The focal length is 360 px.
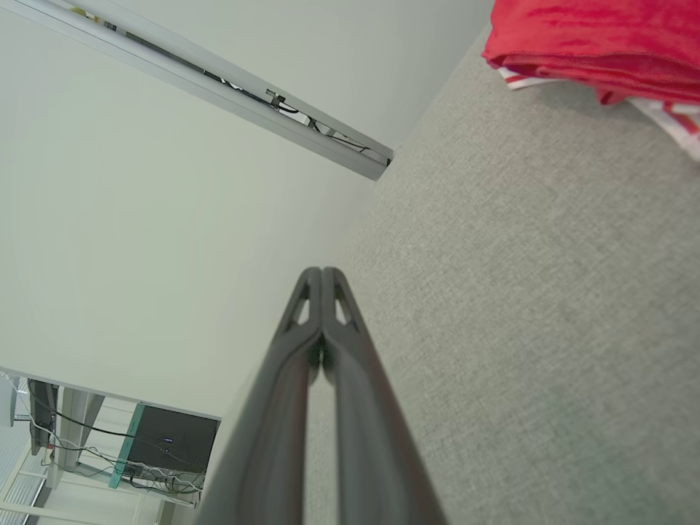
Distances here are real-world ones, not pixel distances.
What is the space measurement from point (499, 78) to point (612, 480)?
9.48 inches

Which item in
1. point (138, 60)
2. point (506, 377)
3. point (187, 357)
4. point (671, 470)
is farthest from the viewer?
point (187, 357)

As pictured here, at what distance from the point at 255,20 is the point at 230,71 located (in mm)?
88

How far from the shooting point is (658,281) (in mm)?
125

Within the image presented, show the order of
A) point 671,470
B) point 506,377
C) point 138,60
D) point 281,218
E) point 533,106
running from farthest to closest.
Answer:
point 281,218, point 138,60, point 533,106, point 506,377, point 671,470

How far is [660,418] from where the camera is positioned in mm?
112

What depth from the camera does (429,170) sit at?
28.8 cm

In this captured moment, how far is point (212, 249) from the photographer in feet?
2.56

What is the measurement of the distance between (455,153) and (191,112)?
52.9 centimetres

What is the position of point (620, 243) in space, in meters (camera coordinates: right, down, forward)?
(0.102, -0.007, 0.139)

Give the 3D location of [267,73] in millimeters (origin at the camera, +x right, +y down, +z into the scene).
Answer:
(-139, -318, 582)

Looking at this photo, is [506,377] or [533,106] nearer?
[506,377]

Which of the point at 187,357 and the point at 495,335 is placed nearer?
the point at 495,335

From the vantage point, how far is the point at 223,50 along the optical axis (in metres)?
0.55

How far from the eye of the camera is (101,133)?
61.1 cm

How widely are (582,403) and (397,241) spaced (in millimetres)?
175

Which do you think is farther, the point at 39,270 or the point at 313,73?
the point at 39,270

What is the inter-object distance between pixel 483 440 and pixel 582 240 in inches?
3.77

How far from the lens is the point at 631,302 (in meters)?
0.13

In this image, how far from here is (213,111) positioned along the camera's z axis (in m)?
0.61

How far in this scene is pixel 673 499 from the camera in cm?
10.3

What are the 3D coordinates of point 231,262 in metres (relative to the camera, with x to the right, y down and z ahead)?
(-0.274, -0.002, 0.805)

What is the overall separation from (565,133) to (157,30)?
24.21 inches
